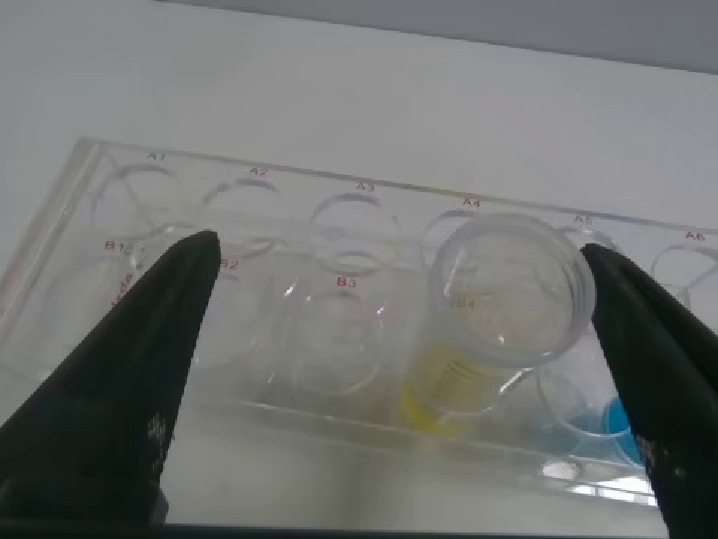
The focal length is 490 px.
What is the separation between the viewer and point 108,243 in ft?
0.501

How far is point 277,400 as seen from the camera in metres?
0.197

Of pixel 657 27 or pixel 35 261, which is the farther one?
pixel 657 27

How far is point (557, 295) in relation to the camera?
0.099 metres

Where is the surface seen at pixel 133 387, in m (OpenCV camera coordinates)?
(-0.036, 0.019, 0.077)

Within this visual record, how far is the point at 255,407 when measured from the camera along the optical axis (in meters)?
0.196

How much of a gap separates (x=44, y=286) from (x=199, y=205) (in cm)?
5.2

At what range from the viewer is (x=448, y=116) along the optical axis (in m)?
0.279

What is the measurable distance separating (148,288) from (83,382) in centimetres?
2.3

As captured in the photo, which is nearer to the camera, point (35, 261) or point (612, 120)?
point (35, 261)

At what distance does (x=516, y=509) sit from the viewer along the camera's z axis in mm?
183

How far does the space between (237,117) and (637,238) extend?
8.72 inches

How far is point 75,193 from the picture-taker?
244mm

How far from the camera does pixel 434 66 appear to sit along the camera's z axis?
298 mm

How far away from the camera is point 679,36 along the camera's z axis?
0.943 ft

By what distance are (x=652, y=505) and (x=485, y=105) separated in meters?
0.215

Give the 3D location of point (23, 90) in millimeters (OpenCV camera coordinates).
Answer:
(-193, -103, 276)

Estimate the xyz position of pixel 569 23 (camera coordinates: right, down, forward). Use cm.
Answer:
(12.6, -14.7, 29.1)

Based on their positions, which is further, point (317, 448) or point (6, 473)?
point (317, 448)

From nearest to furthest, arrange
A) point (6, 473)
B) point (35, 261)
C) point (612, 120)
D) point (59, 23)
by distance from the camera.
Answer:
point (6, 473) < point (35, 261) < point (612, 120) < point (59, 23)

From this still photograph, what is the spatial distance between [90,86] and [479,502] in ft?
0.972

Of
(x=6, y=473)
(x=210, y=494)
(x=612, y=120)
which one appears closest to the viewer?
(x=6, y=473)

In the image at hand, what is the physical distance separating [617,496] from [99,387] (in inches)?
7.56
